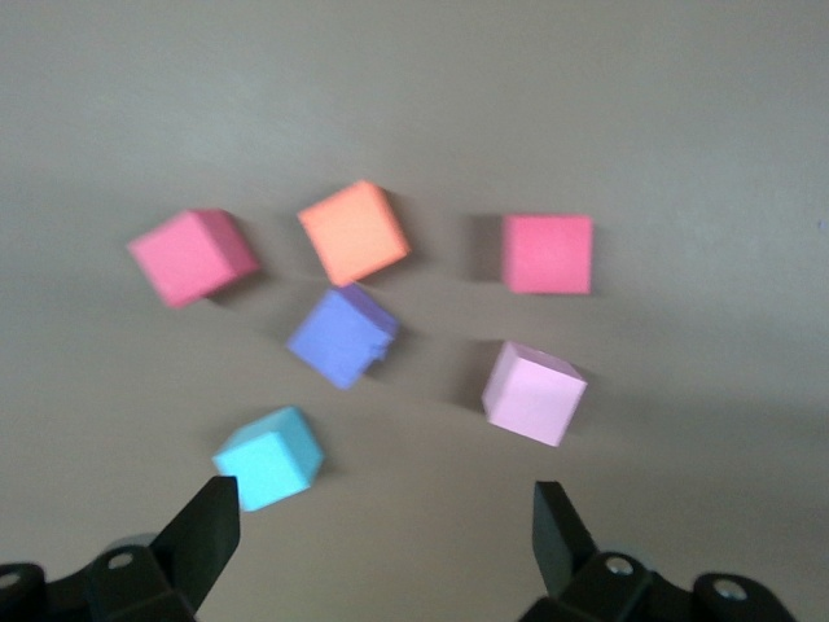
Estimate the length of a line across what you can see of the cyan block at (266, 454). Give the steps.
Real span ≈ 7.6 cm
Edges: (251, 423), (288, 497)
Apparent span = √((288 - 251)² + (497 - 423)²) = 83 px
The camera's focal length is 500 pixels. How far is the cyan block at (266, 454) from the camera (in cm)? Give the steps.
Depth = focal length · real span / apparent span = 500 · 7.6 / 83 = 45.8 cm
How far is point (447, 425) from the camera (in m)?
0.482
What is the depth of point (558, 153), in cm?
42.8
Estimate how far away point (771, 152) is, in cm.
42.2
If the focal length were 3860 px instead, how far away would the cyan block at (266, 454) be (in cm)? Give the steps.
Depth = focal length · real span / apparent span = 3860 · 7.6 / 83 = 353.4 cm
